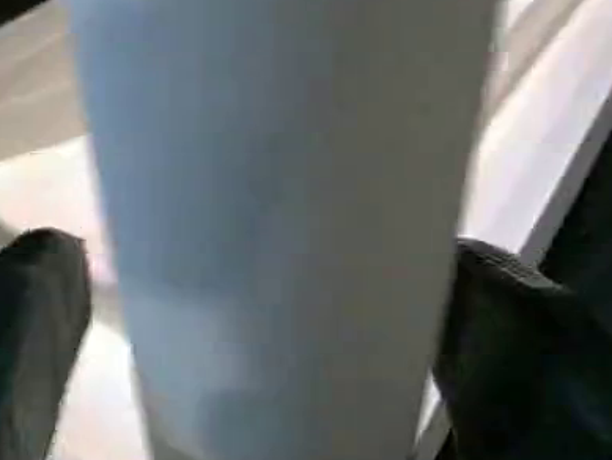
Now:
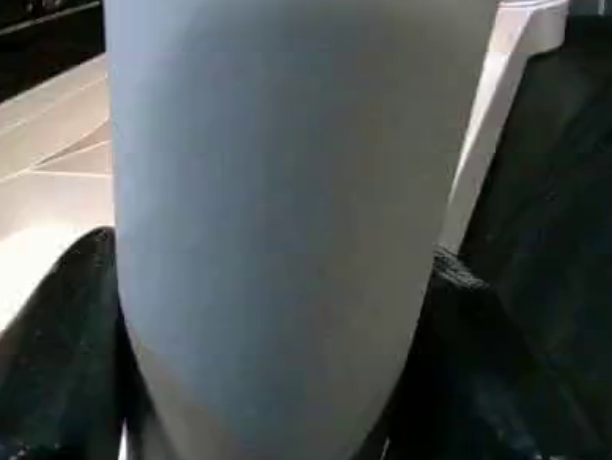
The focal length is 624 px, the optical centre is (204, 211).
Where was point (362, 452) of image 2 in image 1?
on the gripper
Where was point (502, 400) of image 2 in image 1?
on the gripper
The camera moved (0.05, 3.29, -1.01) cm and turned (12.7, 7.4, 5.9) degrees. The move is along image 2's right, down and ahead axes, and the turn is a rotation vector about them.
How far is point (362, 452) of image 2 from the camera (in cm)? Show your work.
In image 1: it moves with the camera, so can't triangulate
Estimated depth ≈ 7.1 cm
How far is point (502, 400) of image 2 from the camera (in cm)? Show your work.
In image 1: it moves with the camera, so can't triangulate
Estimated depth ≈ 5.6 cm
